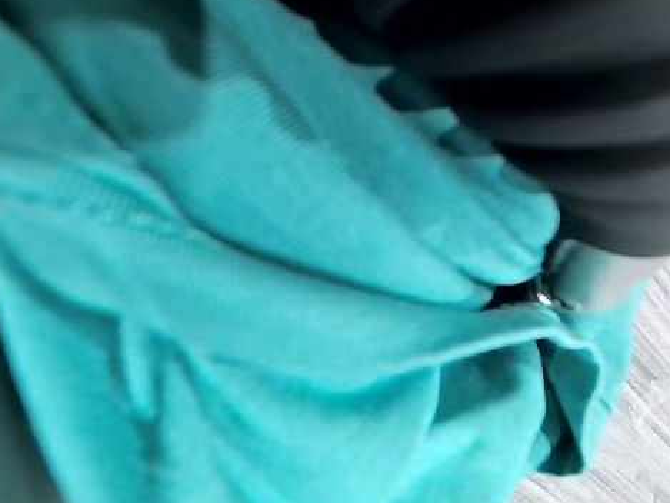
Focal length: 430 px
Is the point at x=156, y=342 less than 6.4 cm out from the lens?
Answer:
No
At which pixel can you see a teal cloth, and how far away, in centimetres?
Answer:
x=246, y=306, 8.0 cm
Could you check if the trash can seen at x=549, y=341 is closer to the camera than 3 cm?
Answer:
Trash can not visible
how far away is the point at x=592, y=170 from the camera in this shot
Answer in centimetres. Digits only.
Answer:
8.2
